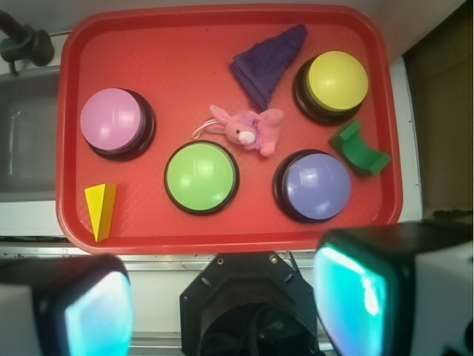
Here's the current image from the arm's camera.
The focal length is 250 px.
Q1. The purple button seen at (111, 115) would fall on which page of a book spread, left or right, if the image is printed as-is?
A1. Left

Q2. If the photo were rotated 180 degrees, which side of the purple button seen at (111, 115) would the pink plush toy seen at (254, 130) be on, right or left?
A2. Left

